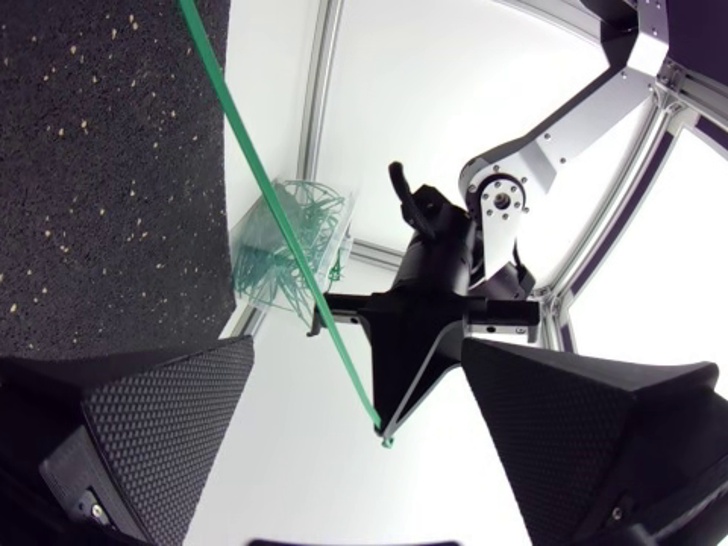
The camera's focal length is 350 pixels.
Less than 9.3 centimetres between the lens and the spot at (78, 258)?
no
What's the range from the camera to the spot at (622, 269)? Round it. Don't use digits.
seventy-one centimetres
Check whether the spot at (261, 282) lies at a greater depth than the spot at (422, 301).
yes
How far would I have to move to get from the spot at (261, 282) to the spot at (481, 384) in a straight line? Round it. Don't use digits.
fifty-one centimetres
